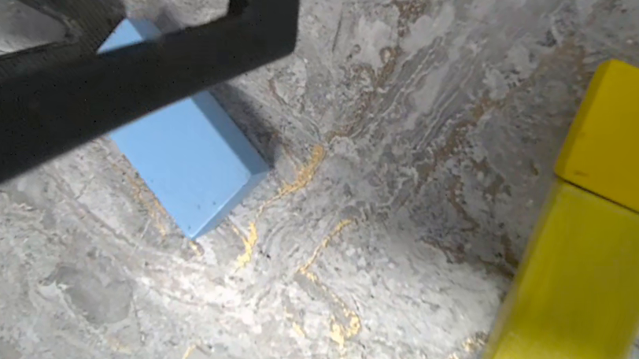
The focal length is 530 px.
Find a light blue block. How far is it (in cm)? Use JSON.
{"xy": [191, 155], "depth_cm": 15.5}
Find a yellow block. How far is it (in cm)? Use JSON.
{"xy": [600, 253], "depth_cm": 13.2}
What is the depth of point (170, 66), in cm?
8.2
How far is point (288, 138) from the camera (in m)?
0.166
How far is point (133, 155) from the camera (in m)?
0.159
